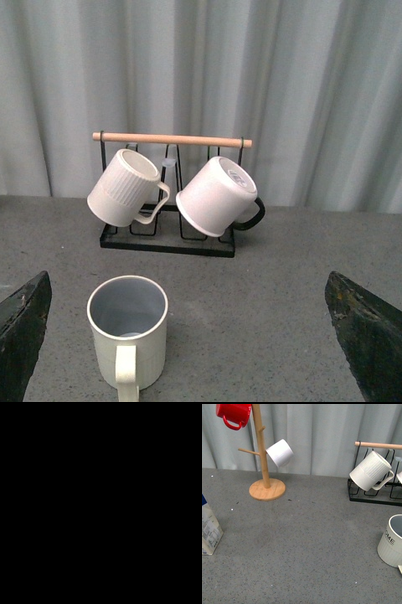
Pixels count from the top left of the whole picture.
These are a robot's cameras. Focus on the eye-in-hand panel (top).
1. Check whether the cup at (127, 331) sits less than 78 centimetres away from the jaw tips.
yes
